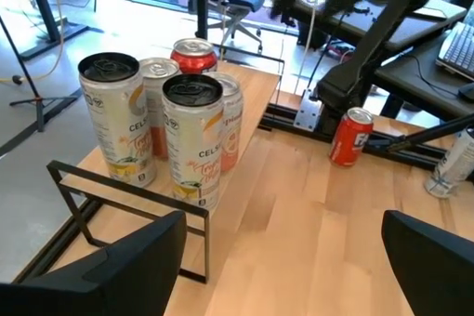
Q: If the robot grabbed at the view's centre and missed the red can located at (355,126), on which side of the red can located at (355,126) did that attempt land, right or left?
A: Left
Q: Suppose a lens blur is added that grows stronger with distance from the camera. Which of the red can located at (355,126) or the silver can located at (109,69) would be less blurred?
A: The silver can
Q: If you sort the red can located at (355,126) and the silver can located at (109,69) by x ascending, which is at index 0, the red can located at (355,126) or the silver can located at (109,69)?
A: The silver can
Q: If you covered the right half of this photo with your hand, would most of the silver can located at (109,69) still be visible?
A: Yes
